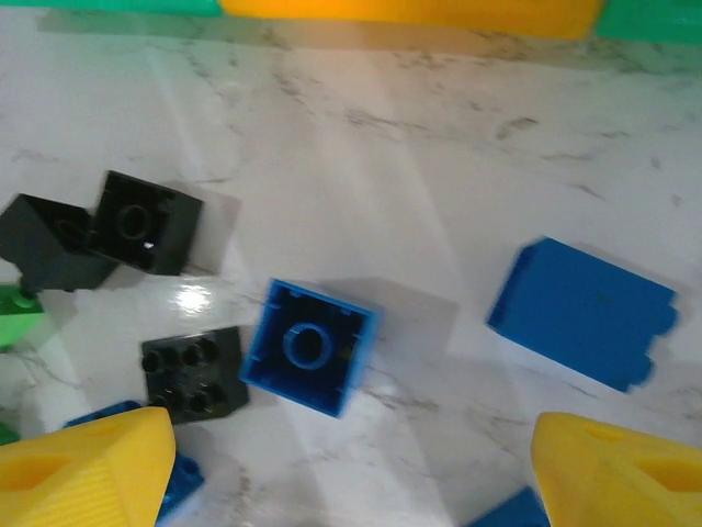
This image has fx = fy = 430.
Prompt: If the smooth rectangular blue brick at (187, 480) gets towed away from the middle of the image, which side goes last, right or left?
Response: Right.

Prompt: If the gripper moves right in the camera's view, relative to the blue lego at (572, 306) is it heading away from it or toward it?
Response: Toward it.

Prompt: If I flick the smooth rectangular blue brick at (187, 480) sideways toward whichever left-or-right border of the image is farthest, does it go left or right?
Response: Right.

